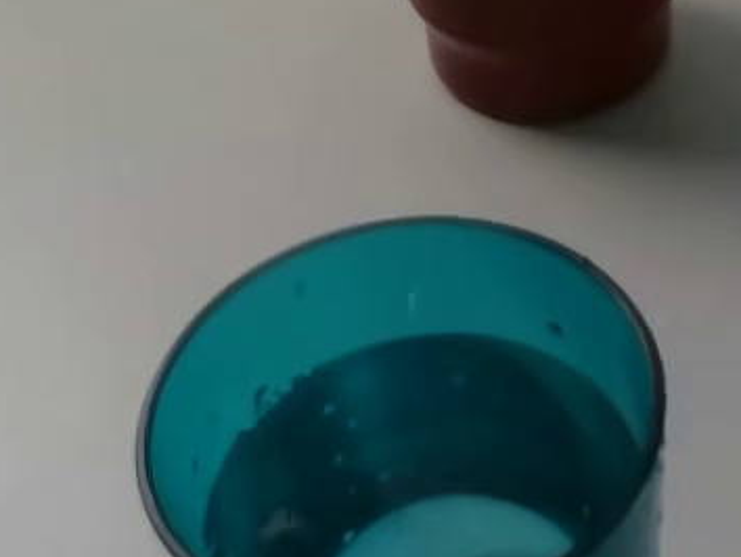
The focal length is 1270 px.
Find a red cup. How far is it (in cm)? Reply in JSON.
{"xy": [545, 17], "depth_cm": 32.3}
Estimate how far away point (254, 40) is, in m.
0.389
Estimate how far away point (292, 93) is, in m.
0.371
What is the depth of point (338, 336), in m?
0.197
